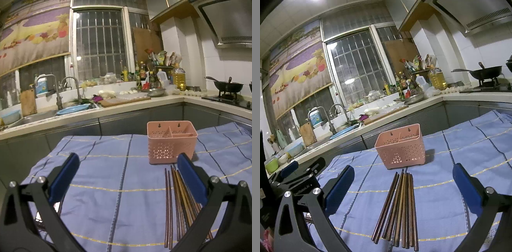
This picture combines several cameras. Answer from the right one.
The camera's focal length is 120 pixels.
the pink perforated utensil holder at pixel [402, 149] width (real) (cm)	16.3
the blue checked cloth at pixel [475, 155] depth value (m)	0.333
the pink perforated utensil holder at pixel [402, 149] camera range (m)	0.393
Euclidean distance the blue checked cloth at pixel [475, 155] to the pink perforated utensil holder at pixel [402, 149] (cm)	24.8
